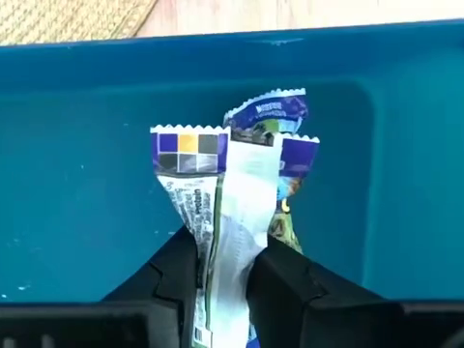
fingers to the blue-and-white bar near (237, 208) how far 28 mm
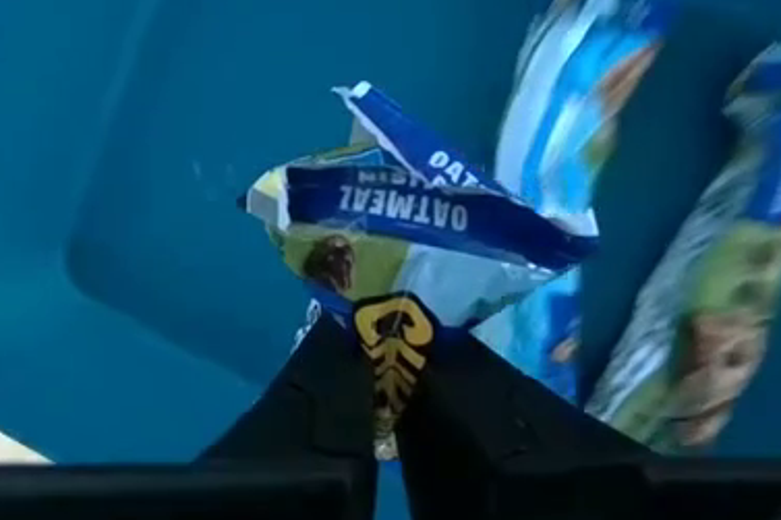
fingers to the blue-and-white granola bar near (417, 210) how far 26 mm
